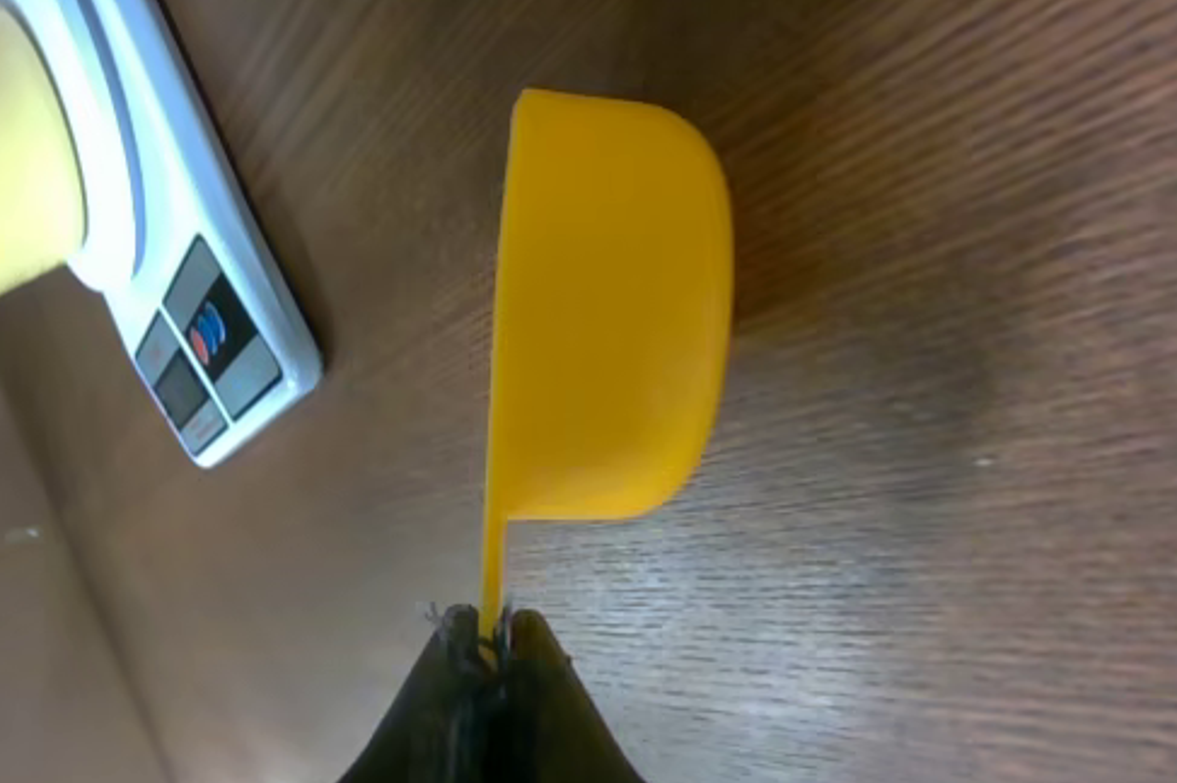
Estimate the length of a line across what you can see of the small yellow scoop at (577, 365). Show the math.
Physical span ≈ 3.1 cm
Edges: (494, 360), (721, 374)
Span in pixels = √((721 − 494)² + (374 − 360)²) = 227 px
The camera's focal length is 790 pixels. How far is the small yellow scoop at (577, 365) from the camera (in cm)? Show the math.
Distance = focal length × physical span / span in pixels = 790 × 3.1 / 227 = 10.8 cm
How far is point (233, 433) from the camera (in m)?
0.320
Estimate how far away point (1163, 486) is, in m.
0.099
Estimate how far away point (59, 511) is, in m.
0.933
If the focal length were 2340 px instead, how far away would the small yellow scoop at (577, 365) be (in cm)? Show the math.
Distance = focal length × physical span / span in pixels = 2340 × 3.1 / 227 = 32.0 cm
